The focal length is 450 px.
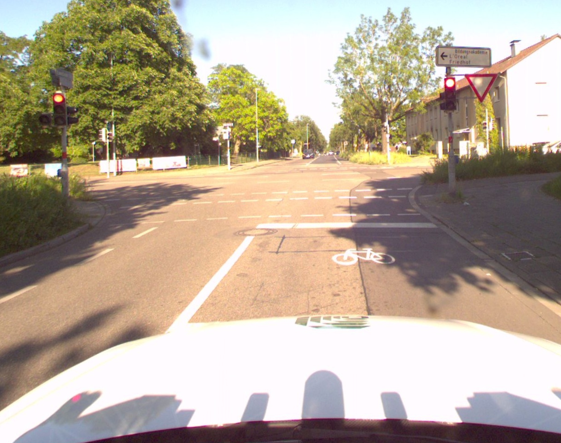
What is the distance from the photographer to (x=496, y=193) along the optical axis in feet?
36.2

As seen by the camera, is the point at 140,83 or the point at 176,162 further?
the point at 176,162

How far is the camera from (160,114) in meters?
31.5

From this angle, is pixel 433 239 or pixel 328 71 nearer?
pixel 433 239

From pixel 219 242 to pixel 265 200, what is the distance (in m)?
5.69

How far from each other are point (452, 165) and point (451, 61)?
19.3 ft

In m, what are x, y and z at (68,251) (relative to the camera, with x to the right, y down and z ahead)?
(-3.47, 0.43, 8.06)

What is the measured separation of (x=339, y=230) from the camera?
26.5ft

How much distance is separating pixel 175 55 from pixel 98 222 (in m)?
28.1

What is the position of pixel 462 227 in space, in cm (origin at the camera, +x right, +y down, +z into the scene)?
(329, 10, 791)

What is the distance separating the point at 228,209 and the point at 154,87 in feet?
79.6

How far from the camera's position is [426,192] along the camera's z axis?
1313 cm

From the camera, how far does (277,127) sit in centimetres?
5399

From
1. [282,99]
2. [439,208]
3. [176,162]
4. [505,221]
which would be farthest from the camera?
[282,99]

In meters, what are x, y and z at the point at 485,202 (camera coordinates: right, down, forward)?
(4.86, -0.43, 10.22)

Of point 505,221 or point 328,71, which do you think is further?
point 328,71

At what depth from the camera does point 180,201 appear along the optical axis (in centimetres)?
1418

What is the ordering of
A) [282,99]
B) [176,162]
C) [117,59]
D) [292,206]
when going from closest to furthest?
[292,206] < [117,59] < [176,162] < [282,99]

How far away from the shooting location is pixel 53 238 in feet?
28.8

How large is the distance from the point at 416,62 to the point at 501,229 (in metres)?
33.8

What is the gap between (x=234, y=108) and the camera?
2241 inches

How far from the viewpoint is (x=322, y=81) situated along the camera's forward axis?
39.0m

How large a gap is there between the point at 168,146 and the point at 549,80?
33.7m
